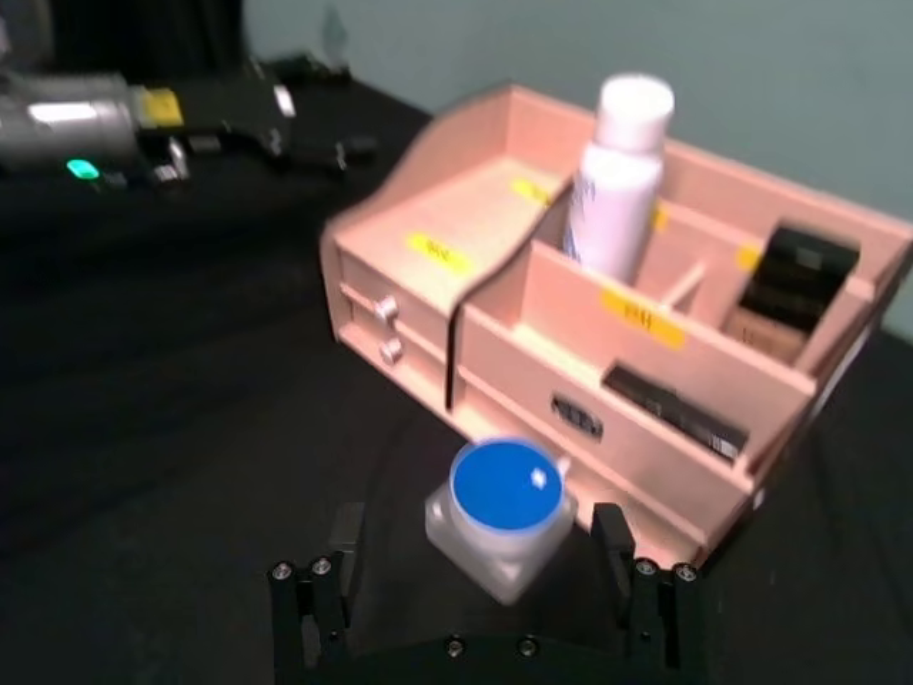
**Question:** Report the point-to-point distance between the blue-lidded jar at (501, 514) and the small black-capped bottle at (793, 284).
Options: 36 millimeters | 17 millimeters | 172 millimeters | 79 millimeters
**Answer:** 172 millimeters

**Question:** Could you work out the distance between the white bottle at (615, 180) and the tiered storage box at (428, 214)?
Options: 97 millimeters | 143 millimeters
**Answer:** 143 millimeters

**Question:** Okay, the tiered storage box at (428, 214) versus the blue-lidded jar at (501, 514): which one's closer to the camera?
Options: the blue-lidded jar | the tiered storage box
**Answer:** the blue-lidded jar

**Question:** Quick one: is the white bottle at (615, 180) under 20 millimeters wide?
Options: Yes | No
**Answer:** No

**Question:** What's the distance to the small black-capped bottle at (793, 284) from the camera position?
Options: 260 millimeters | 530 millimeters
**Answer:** 260 millimeters

